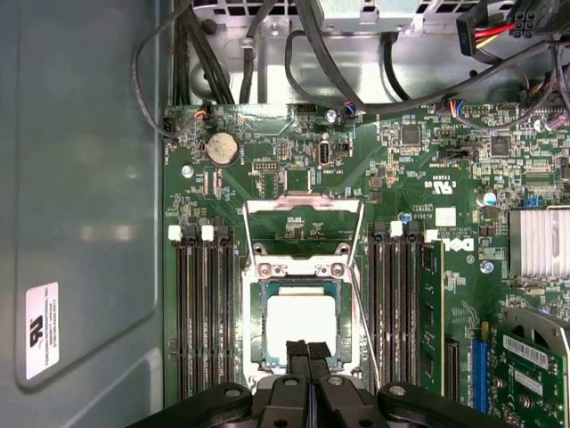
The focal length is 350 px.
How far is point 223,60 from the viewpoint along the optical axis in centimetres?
25.0

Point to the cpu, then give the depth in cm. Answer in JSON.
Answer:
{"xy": [301, 319], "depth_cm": 22.1}

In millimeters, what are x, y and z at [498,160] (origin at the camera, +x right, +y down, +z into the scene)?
(139, -38, 228)

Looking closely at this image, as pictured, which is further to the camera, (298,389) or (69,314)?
(69,314)

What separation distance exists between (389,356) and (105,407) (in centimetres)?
16.5

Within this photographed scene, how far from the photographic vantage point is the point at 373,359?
0.738 feet

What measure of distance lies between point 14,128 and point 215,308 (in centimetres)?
15.4

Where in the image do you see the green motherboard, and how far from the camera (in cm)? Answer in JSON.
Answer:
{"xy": [419, 178], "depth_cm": 22.9}

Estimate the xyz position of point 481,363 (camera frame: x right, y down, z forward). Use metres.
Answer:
(0.123, 0.091, 0.218)

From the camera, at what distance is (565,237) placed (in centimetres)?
21.8

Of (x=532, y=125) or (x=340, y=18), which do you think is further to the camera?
(x=532, y=125)

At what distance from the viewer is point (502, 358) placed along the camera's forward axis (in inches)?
7.82

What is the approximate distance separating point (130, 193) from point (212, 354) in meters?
0.11

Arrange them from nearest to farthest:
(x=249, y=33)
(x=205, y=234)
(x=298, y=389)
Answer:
(x=298, y=389), (x=205, y=234), (x=249, y=33)

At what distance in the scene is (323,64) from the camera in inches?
6.90

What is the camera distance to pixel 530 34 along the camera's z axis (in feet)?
0.48

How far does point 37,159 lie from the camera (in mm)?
118

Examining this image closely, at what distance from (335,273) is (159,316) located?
118mm

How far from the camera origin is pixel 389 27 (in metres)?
0.16
